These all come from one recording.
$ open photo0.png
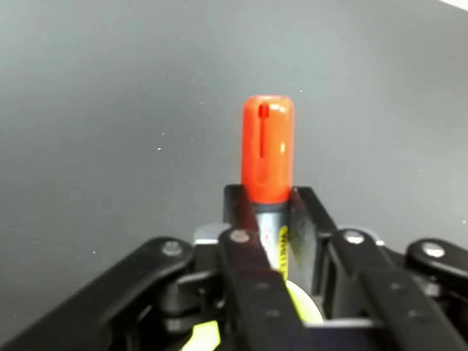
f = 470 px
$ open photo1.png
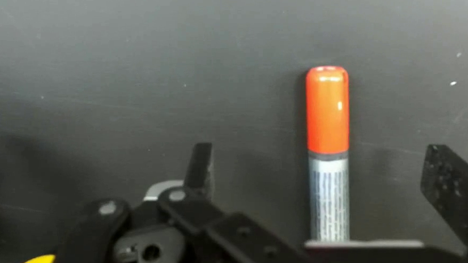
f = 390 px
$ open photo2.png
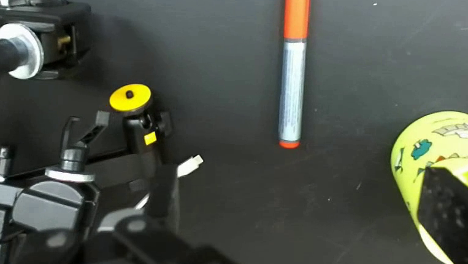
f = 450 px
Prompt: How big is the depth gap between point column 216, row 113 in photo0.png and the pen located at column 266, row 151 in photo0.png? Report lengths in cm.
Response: 22.5

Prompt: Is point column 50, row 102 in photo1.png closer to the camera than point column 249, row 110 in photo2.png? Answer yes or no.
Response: Yes

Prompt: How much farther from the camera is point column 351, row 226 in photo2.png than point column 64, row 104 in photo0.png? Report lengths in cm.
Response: 6.0

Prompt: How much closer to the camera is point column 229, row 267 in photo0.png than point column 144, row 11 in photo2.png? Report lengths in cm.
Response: 25.9

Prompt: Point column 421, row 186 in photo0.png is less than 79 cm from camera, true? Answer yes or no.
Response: Yes

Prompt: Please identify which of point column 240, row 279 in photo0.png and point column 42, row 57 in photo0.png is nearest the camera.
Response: point column 240, row 279 in photo0.png

